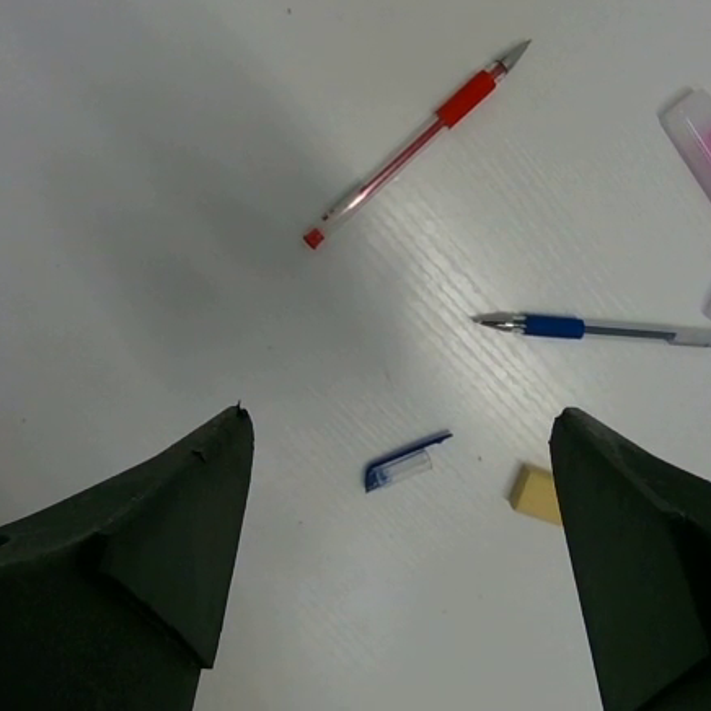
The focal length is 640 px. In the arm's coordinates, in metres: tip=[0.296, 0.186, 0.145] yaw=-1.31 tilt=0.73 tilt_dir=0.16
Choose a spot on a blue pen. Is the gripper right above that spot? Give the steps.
Blue pen: pixel (545, 326)
Spot straight below the gripper: (374, 329)
Offset right in the image ≈ 0.083 m
Offset up in the image ≈ 0.001 m
Image right, in the arm's axes = (cos(yaw), sin(yaw)) = (cos(-1.31), sin(-1.31)) = (0.258, -0.966)
Image up, in the arm's axes = (-sin(yaw), cos(yaw)) = (0.966, 0.258)
Move = offset right · image right + offset up · image up = 0.083 · (0.258, -0.966) + 0.001 · (0.966, 0.258) = (0.022, -0.080) m
Target = tip + move = (0.296, 0.186) + (0.022, -0.080) = (0.318, 0.106) m
Distance to move = √(0.022² + (-0.080)²) = 0.083 m
Lined up (within 0.02 m)? 0.083 ≥ 0.02, so no
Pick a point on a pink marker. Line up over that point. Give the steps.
Pink marker: pixel (693, 123)
Spot straight below the gripper: (374, 329)
Offset right in the image ≈ 0.153 m
Offset up in the image ≈ 0.099 m
Image right, in the arm's axes = (cos(yaw), sin(yaw)) = (cos(-1.31), sin(-1.31)) = (0.258, -0.966)
Image up, in the arm's axes = (-sin(yaw), cos(yaw)) = (0.966, 0.258)
Move = offset right · image right + offset up · image up = 0.153 · (0.258, -0.966) + 0.099 · (0.966, 0.258) = (0.135, -0.122) m
Target = tip + move = (0.296, 0.186) + (0.135, -0.122) = (0.431, 0.064) m
Distance to move = √(0.135² + (-0.122)²) = 0.182 m
Lined up before the move (within 0.02 m)? 0.182 ≥ 0.02, so no
